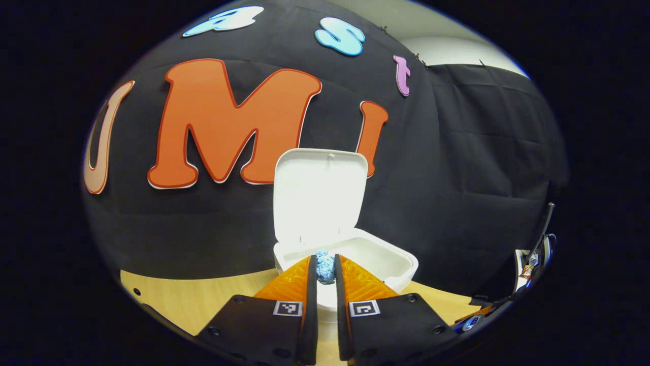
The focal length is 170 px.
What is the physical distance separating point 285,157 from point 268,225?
0.246 m

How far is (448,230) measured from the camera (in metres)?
0.610

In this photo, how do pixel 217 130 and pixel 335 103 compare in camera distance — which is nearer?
pixel 217 130

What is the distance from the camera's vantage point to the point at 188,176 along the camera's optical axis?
0.237m

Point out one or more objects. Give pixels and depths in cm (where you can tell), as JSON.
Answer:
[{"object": "can", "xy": [472, 322]}, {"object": "lid", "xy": [319, 195], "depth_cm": 30.2}, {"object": "bin", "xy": [391, 264], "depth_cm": 28.8}, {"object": "small blue crumpled paper", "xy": [324, 265]}]

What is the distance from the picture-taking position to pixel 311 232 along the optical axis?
0.315 m

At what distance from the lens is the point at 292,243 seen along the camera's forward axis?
0.979 ft

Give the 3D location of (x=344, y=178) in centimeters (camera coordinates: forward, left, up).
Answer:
(31.4, -3.8, 1.8)

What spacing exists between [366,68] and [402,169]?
0.512 meters

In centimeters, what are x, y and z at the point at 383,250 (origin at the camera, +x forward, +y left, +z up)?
(30.4, -12.4, -15.4)

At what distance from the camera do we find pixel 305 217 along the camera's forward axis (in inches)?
11.78

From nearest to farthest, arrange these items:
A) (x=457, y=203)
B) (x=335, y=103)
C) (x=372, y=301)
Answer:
(x=372, y=301) < (x=335, y=103) < (x=457, y=203)

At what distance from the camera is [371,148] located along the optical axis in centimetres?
54.8

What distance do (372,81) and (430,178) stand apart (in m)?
0.574

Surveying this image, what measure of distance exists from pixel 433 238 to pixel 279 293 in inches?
33.70

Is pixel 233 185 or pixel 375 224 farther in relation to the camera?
pixel 375 224

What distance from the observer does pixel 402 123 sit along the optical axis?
633 millimetres

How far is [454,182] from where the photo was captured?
62.7cm
